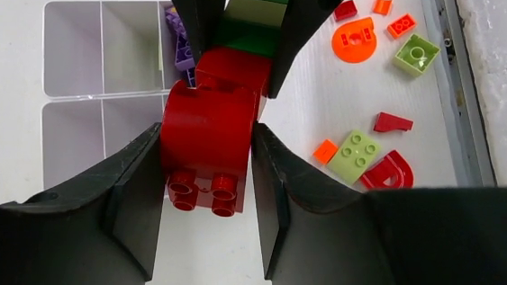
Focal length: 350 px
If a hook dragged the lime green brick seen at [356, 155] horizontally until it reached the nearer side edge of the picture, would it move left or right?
Right.
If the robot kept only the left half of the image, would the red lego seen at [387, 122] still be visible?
No.
